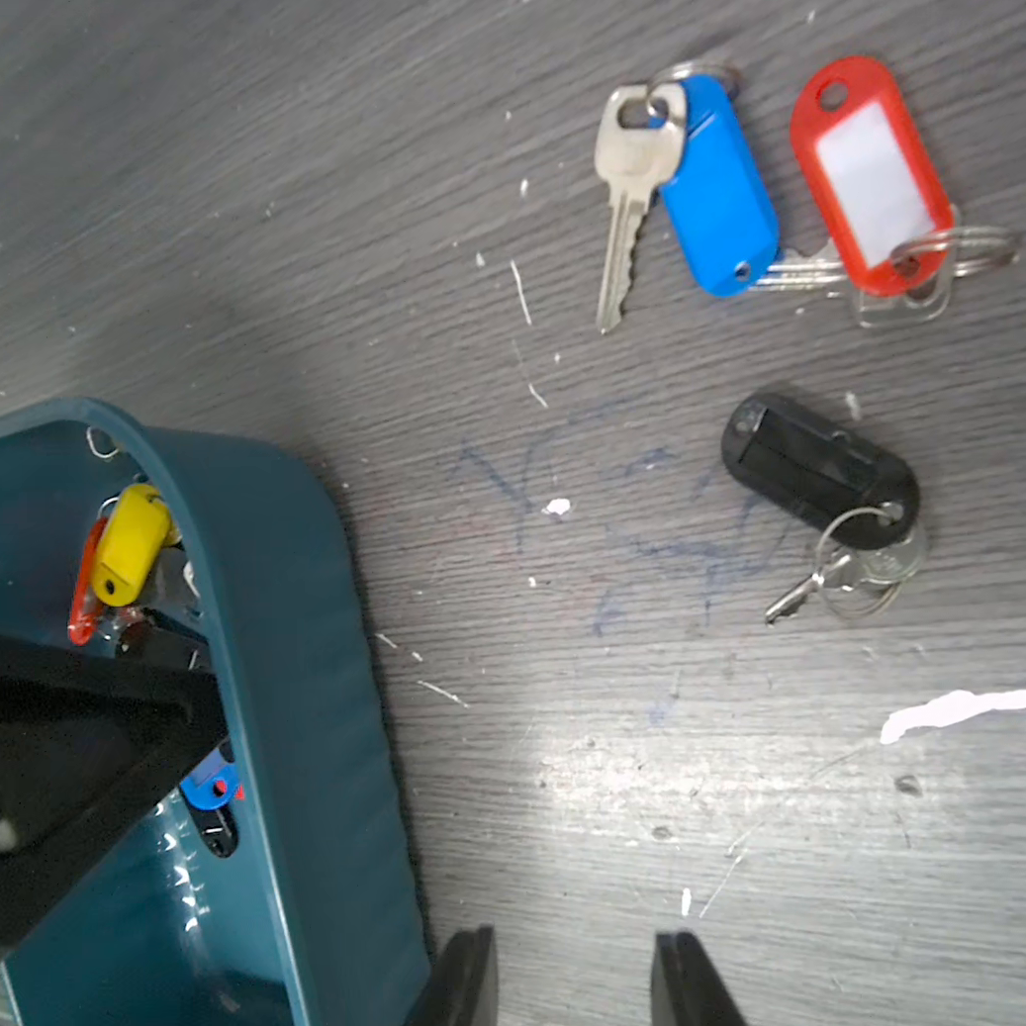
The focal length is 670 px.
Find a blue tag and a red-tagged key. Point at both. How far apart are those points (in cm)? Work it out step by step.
Blue tag: at (715, 197), depth ≈ 15.6 cm
Red-tagged key: at (868, 168), depth ≈ 14.2 cm
Gap in the image plane ≈ 3.0 cm
Depth gap = 15.6 - 14.2 = 1.4 cm
Distance = √(gap in the image plane² + depth gap²) = √(3.0² + 1.4²) = 3.3 cm
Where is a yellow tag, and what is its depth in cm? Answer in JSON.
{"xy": [136, 535], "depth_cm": 24.6}
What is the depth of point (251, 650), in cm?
17.3
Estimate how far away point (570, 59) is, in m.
0.17
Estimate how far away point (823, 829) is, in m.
0.18
